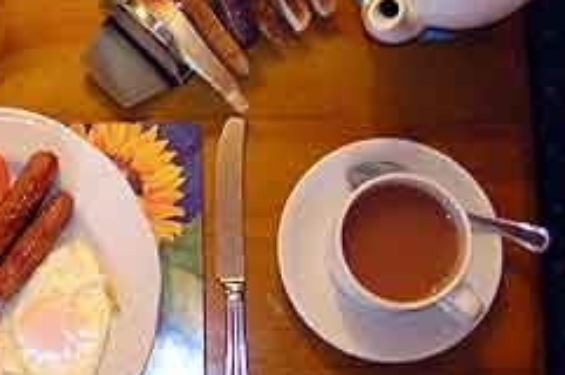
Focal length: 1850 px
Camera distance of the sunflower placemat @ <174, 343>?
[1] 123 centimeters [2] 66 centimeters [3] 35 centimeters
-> 1
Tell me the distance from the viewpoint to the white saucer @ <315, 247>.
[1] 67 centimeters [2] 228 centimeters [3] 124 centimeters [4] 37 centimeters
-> 3
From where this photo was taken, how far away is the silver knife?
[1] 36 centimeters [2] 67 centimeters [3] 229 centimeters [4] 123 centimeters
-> 4
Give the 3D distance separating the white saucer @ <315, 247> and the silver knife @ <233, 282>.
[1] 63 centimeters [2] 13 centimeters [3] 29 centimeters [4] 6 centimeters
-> 4
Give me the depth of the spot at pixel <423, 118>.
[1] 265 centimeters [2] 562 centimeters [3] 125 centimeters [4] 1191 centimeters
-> 3
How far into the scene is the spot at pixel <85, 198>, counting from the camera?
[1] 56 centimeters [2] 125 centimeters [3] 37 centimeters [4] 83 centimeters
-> 2
